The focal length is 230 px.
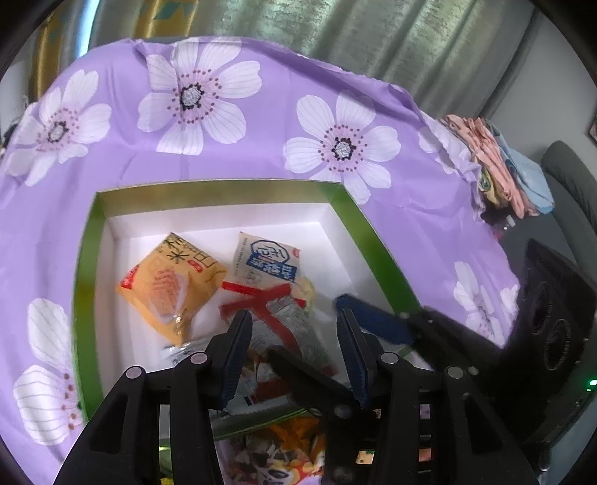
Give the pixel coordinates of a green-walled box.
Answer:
[86,261]

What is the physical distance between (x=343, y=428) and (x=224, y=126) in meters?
0.42

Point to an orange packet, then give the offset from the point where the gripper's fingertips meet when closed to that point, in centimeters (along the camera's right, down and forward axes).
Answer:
[168,284], offset (-10.3, -1.1, 3.4)

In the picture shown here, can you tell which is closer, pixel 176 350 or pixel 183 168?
pixel 176 350

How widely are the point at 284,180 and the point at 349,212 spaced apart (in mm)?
85

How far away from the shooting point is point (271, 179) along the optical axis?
224mm

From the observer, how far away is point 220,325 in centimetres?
19.2

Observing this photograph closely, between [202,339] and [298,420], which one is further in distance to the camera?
[202,339]

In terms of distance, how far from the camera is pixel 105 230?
16.2cm

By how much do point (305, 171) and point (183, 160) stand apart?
0.21 m

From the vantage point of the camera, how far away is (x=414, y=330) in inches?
5.01

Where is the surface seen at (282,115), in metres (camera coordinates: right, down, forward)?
(-0.024, -0.247, 0.354)

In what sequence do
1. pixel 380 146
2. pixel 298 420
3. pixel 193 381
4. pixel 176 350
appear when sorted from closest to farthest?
1. pixel 193 381
2. pixel 298 420
3. pixel 176 350
4. pixel 380 146

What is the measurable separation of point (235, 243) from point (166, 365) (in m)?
0.15

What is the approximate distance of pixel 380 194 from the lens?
1.354 ft

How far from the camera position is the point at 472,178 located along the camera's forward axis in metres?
0.48

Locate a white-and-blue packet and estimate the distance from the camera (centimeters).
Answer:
[267, 257], 22.4 centimeters

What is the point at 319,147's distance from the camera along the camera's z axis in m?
0.40

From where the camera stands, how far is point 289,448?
0.10 m

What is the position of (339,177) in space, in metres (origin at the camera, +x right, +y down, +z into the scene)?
(0.080, -0.146, 0.408)
